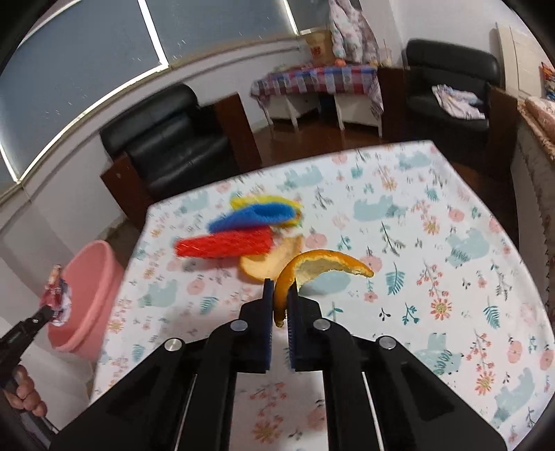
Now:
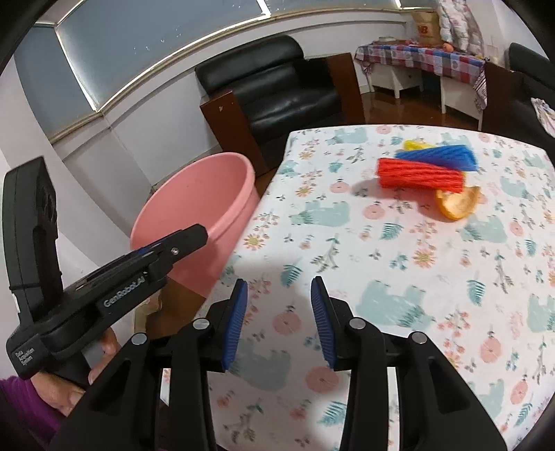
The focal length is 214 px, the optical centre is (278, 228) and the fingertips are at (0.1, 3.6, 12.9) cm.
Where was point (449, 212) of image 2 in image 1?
[255, 277]
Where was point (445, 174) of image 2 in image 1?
[245, 240]
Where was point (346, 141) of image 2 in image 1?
[189, 210]
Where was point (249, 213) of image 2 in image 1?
[113, 299]
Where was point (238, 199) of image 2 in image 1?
[99, 290]
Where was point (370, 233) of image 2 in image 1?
[190, 310]
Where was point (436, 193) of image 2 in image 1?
[240, 261]
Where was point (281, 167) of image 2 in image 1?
[135, 250]
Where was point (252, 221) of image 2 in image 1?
[113, 308]
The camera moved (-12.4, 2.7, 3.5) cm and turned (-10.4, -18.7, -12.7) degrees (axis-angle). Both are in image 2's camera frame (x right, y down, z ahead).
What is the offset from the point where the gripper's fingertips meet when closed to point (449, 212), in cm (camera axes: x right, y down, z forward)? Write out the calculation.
Same point in image 1: (255, 277)
Lens distortion: too large to triangulate
Depth ≈ 15.5 cm
Right of the camera ≈ 16.2 cm
Down from the camera ≈ -1.5 cm
Offset = (right, down, depth) − fingertips = (16.2, -1.5, 15.5) − (0.1, 3.6, 12.9) = (16.1, -5.1, 2.6) cm
Between the fingers? no
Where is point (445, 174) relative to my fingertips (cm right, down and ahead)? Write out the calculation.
Same point in image 1: (245, 240)
Lens distortion: too large to triangulate
Depth ≈ 15.3 cm
Right of the camera ≈ 15.9 cm
Down from the camera ≈ -5.2 cm
Offset = (right, down, depth) − fingertips = (15.9, -5.2, 15.3) − (0.1, 3.6, 12.9) = (15.8, -8.8, 2.4) cm
Between the fingers? no
